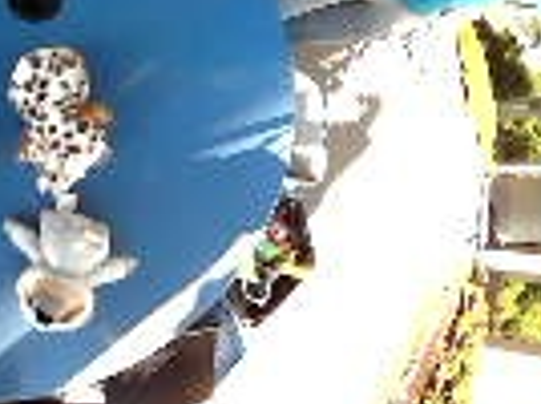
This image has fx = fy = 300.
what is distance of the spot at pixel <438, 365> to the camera Approximately 5.303 metres
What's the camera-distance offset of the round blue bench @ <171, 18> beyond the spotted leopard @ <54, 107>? Approximately 0.201 metres
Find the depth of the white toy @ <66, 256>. Approximately 0.268 metres
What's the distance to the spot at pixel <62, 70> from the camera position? Approximately 0.257 metres
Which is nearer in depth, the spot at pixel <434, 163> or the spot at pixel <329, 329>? The spot at pixel <329, 329>
